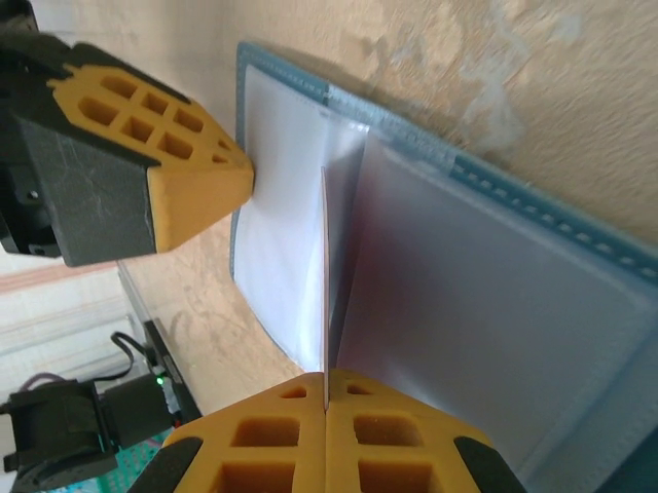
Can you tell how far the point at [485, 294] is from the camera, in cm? Maybe 8.2 cm.
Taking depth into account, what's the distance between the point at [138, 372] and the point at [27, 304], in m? The distance is about 0.293 m.
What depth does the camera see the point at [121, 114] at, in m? Roughly 0.124 m from the viewpoint.
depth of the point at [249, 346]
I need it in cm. I'd estimate 21.5 cm.
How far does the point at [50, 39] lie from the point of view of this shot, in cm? It's 13.0 cm away.
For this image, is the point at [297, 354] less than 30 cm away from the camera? yes
